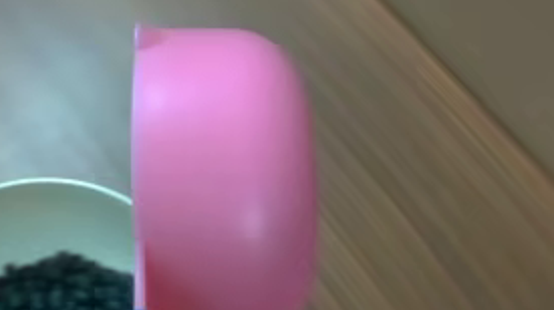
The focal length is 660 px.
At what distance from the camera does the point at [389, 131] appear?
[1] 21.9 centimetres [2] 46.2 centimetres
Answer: [2]
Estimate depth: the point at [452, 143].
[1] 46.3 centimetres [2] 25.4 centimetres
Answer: [1]
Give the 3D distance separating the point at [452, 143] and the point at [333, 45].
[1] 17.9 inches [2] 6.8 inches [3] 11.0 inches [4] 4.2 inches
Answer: [4]
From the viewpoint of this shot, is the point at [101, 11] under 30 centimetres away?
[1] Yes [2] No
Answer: [2]
